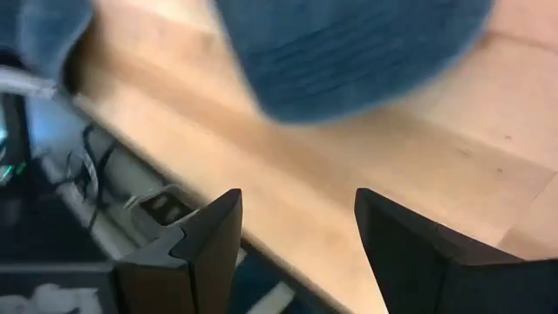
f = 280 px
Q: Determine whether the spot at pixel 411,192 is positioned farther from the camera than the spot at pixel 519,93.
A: Yep
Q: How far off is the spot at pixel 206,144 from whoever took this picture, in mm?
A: 240 millimetres
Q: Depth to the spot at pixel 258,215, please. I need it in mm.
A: 224 millimetres
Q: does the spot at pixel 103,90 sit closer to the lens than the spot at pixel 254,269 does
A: Nope
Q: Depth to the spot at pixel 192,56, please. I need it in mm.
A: 226 millimetres
